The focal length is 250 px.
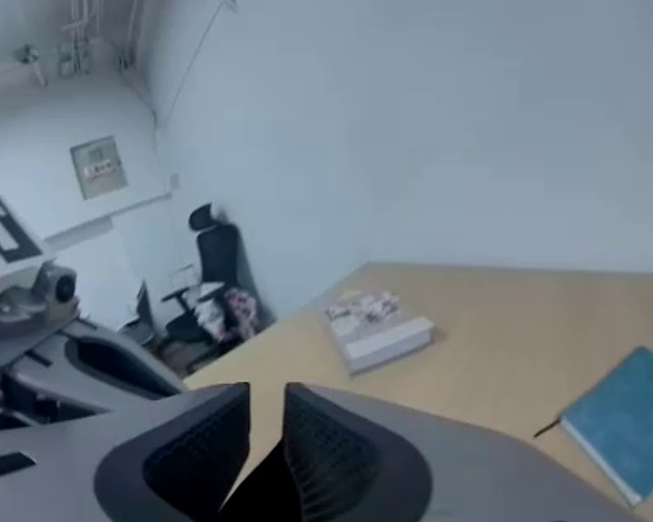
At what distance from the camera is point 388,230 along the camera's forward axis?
0.86m

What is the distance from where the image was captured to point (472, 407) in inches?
11.89

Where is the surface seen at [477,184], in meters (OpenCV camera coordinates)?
(0.399, -0.196, 0.620)

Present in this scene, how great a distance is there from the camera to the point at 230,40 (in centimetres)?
93.8

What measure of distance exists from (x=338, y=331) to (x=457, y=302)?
275mm

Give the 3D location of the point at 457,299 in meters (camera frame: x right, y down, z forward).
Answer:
(0.299, 0.086, 0.559)

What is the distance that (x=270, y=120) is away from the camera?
101.6 cm

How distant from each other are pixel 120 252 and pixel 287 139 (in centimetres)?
195.5

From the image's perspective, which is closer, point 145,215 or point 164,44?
point 164,44

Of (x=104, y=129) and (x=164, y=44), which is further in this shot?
(x=104, y=129)

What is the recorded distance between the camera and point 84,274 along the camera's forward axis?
1591 millimetres

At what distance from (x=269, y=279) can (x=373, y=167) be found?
39.77 inches

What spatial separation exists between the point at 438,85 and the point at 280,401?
80.3 cm

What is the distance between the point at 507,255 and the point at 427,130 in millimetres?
393

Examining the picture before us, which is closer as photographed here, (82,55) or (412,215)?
(412,215)

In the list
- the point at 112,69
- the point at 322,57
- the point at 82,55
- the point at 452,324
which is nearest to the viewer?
the point at 452,324

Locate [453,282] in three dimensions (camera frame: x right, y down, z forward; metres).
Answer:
(0.328, 0.055, 0.633)

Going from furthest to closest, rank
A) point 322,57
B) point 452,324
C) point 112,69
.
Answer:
point 112,69
point 322,57
point 452,324

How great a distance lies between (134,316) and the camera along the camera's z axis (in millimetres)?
1915

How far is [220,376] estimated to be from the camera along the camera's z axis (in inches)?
18.50

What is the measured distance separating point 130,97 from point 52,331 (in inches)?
112.45

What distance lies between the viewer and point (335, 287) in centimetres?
79.2

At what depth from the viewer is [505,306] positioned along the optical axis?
0.48 metres
